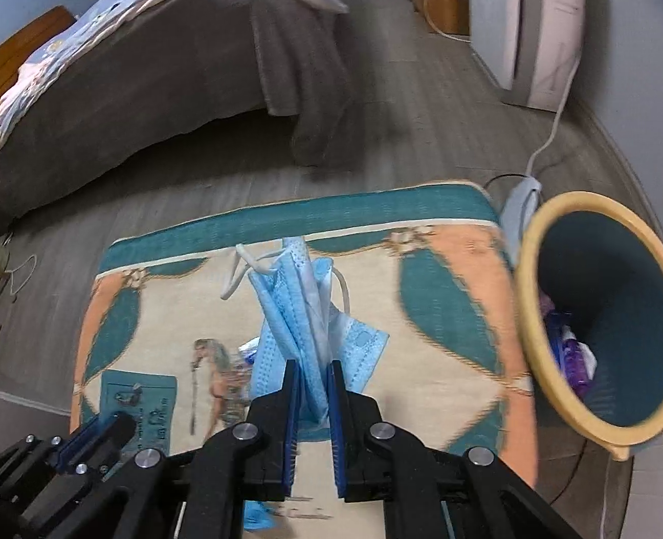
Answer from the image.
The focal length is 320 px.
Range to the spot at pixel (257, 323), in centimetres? 30 centimetres
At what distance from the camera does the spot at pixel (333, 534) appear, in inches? 7 inches
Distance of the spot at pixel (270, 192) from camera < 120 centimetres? yes
